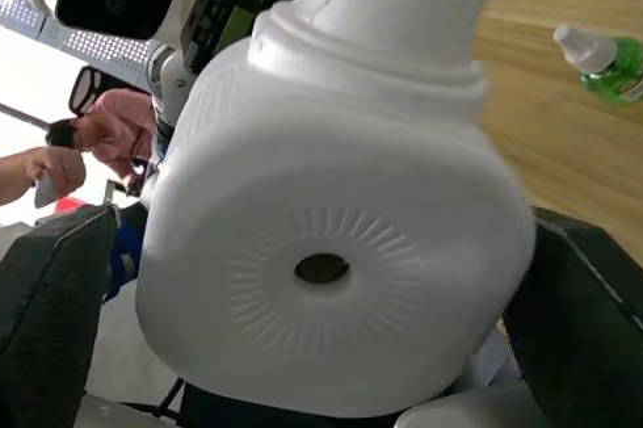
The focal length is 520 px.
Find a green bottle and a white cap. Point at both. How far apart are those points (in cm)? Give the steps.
Green bottle: pixel (621, 70), depth ≈ 34.2 cm
White cap: pixel (588, 50), depth ≈ 34.3 cm
Difference in the image plane ≈ 2.6 cm
Depth difference = 34.3 − 34.2 = 0.1 cm
Distance = √(difference in the image plane² + depth difference²) = √(2.6² + 0.1²) = 2.6 cm
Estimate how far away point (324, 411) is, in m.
0.099
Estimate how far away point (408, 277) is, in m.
0.078
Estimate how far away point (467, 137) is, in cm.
6.8
